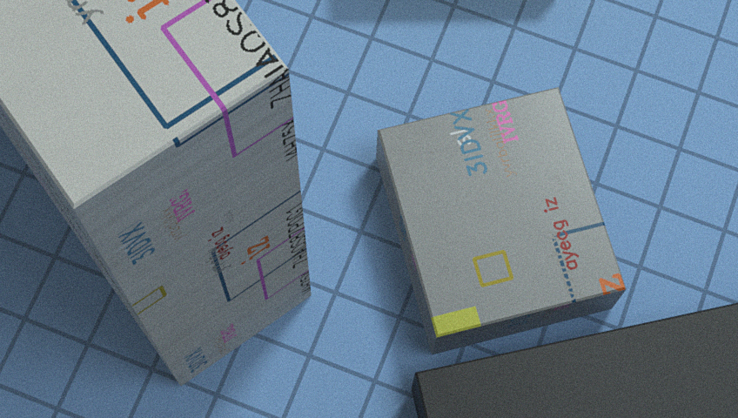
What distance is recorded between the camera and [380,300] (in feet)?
1.694

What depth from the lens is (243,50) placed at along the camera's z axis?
1.047ft

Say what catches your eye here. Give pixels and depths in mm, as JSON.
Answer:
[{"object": "box", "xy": [497, 220], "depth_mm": 495}]

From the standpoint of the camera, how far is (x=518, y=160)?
0.503 m

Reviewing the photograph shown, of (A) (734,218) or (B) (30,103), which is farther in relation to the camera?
(A) (734,218)

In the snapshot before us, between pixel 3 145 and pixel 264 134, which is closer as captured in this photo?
pixel 264 134

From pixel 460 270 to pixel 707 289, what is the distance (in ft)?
0.344

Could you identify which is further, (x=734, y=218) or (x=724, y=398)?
(x=734, y=218)

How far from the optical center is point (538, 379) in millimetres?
474

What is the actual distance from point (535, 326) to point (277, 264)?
11.5cm

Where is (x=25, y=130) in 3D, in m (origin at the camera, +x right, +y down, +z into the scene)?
(-0.081, -0.019, 0.311)

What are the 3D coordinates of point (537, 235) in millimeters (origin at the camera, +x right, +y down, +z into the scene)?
(63, 10, 494)

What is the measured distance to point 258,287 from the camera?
1.507 feet

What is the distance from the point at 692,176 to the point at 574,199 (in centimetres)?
6.6

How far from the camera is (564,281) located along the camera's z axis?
488 millimetres

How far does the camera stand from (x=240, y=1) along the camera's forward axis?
1.830 feet

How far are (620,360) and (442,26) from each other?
16.5 centimetres

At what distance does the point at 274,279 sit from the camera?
18.22 inches
